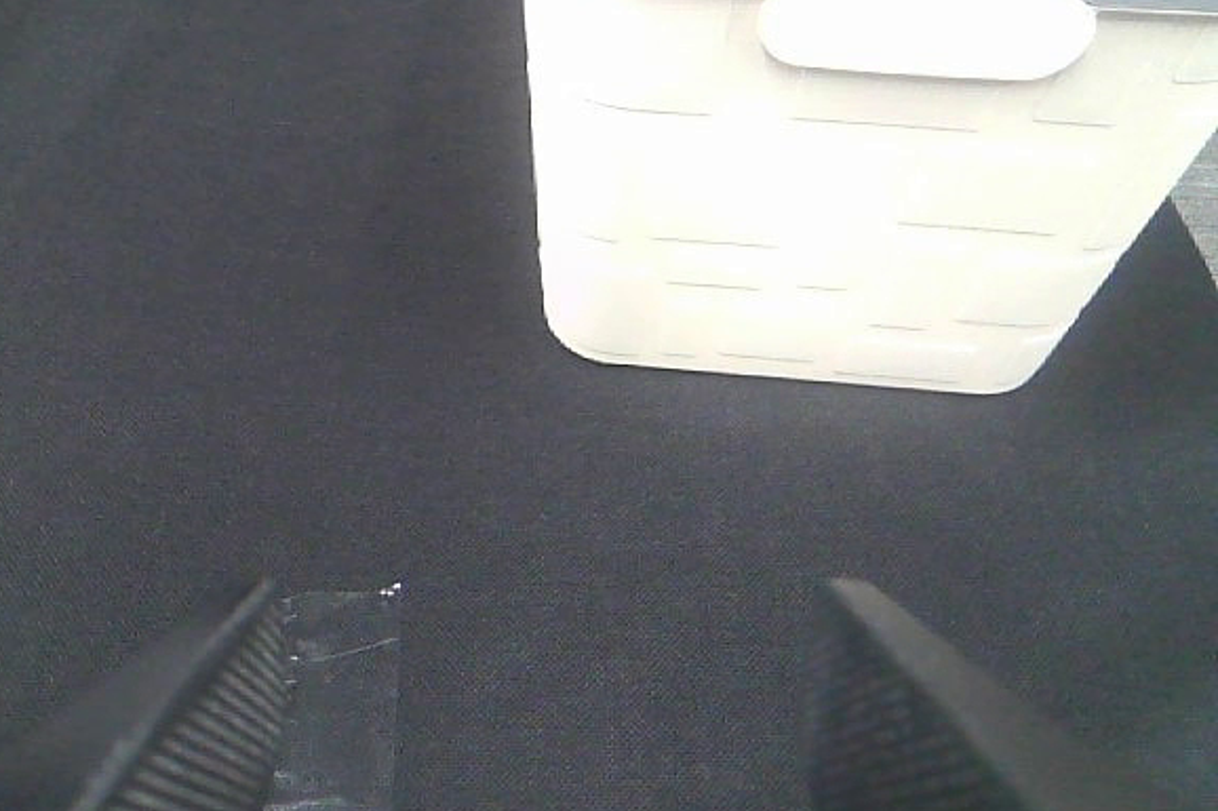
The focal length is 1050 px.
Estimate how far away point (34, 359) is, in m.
0.446
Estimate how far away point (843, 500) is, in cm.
41.6
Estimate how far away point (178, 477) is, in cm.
41.2
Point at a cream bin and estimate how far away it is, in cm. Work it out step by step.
Pixel: (818, 167)
Edge pixels: (534, 153), (1197, 153)
Apparent size = 1197 − 534 = 663 px
Real size ≈ 20.1 cm
Distance from the camera = focal length × real size ÷ apparent size = 1050 × 20.1 ÷ 663 = 31.8 cm
